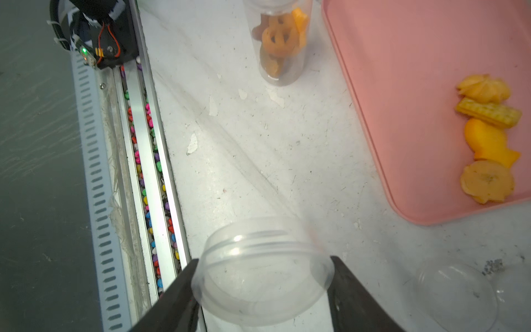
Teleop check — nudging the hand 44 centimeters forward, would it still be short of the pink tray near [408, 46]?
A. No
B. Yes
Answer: A
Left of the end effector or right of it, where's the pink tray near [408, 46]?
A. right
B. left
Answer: A
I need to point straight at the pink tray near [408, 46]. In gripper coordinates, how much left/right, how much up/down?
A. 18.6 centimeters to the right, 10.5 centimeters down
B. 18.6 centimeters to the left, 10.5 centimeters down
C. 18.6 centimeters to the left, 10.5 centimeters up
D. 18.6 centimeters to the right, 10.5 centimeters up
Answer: D
